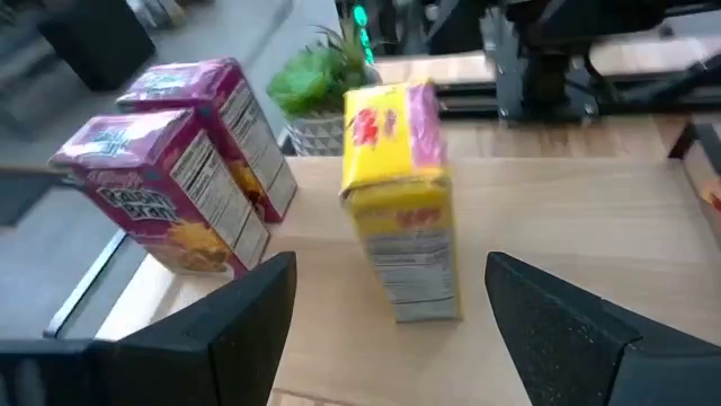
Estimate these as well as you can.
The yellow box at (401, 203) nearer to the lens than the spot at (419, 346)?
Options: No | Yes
Yes
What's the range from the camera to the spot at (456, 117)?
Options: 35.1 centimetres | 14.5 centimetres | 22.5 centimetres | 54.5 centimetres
54.5 centimetres
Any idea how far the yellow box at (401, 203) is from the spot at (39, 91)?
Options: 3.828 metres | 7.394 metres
3.828 metres
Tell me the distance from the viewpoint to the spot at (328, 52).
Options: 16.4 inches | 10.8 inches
16.4 inches
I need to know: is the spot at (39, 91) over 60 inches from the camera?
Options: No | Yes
Yes
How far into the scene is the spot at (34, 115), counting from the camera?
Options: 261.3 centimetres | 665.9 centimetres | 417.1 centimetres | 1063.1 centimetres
261.3 centimetres
